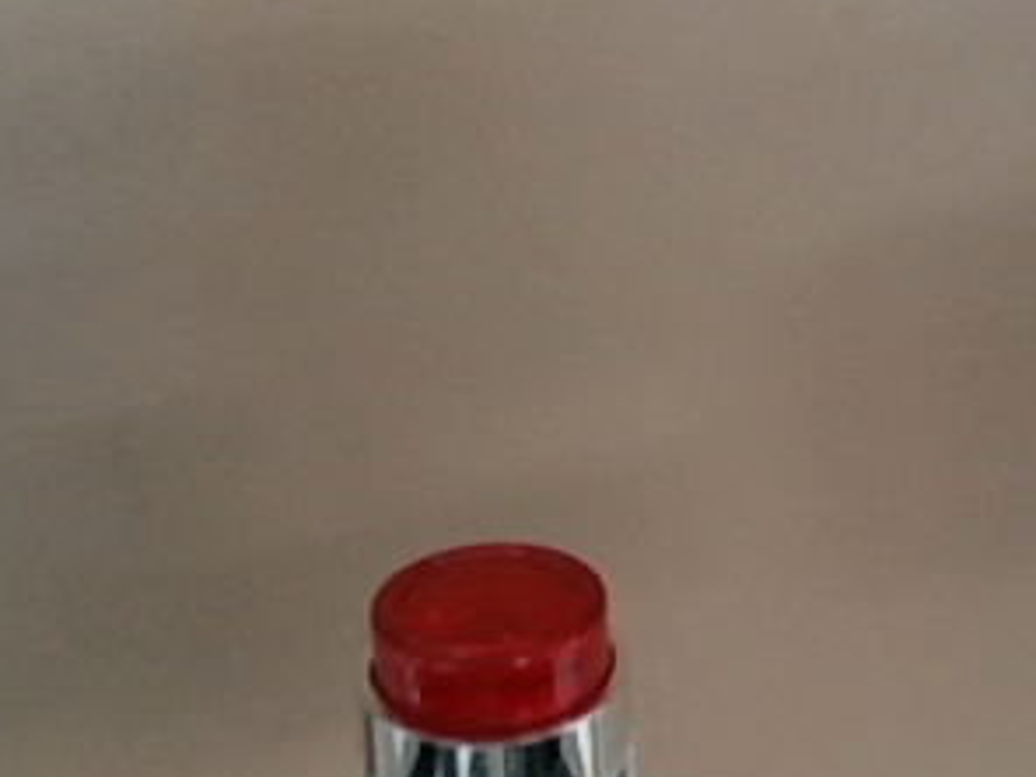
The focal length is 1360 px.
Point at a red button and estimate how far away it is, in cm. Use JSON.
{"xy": [491, 638], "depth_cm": 13.1}
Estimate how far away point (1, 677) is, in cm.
29.9
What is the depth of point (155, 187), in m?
0.26
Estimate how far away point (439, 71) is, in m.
0.26
